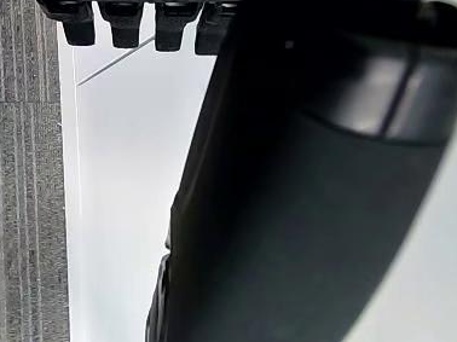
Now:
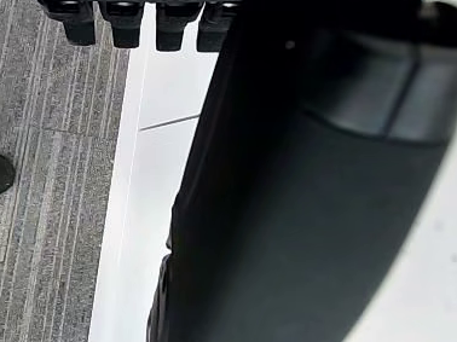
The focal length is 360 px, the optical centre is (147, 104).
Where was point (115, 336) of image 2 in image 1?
[89, 288]
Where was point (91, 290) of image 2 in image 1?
[63, 252]
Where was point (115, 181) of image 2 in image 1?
[66, 143]
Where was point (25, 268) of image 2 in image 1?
out of view
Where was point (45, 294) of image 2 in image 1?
[16, 265]
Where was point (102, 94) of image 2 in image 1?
[34, 56]
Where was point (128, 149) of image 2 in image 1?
[71, 107]
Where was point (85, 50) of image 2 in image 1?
[7, 13]
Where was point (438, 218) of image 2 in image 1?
hidden
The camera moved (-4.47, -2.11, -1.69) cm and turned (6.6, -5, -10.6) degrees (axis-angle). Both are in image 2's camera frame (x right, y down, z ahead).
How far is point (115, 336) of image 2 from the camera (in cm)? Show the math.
Same point in image 1: (89, 288)
Lens distortion: small
With the camera's turn undone = (89, 288) rotated by (-6.6, 5, 10.6) degrees = (80, 328)
Parallax in x = 80 - 115 = -35 px
Pixels from centre = 80 - 147 = -67 px
Depth = (focal length * move right - pixels from centre * move ahead) / parallax = (360 * (-4.47) - (-67) * (-1.69)) / (-35) = (-1609.2 - 113.23) / (-35) = -1722.43 / (-35) = 49.2 cm
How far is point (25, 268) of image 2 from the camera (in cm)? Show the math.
Same point in image 1: out of view, so can't triangulate
Depth by eye ~ 56.1 cm
